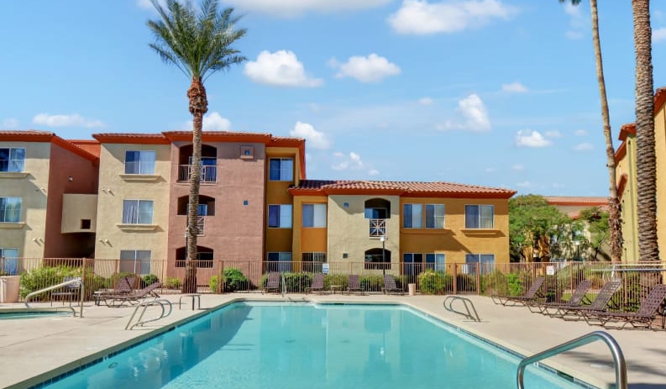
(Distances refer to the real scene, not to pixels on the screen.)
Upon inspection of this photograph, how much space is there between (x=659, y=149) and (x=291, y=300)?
1769 cm

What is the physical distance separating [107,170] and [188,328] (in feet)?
64.7

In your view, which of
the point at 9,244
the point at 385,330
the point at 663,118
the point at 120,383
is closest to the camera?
the point at 120,383

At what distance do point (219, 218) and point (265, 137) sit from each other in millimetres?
5198

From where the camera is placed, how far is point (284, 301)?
22.3m

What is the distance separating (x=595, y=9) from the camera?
1038 inches

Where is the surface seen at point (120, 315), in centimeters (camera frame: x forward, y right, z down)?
(1495, -573, 326)

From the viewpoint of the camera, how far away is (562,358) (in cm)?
876

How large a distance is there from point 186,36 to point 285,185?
10.0 meters

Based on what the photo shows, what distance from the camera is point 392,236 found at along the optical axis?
30.8 meters

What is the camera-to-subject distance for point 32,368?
24.0 ft

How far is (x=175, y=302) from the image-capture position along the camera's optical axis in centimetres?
1955

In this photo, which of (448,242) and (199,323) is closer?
(199,323)

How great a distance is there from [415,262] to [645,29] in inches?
689

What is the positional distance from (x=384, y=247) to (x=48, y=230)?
18.5 meters

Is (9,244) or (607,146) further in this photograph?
(9,244)

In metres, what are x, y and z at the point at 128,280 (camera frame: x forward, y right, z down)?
(18.91, -7.00, 2.92)

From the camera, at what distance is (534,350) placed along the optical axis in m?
9.23

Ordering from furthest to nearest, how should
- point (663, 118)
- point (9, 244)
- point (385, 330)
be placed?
point (9, 244) → point (663, 118) → point (385, 330)

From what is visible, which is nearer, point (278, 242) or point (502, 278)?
point (502, 278)

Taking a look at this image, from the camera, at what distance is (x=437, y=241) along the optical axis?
3200cm

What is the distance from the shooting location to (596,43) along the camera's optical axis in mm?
26259

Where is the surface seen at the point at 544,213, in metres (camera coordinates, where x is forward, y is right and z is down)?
(40.47, 15.39, 1.41)
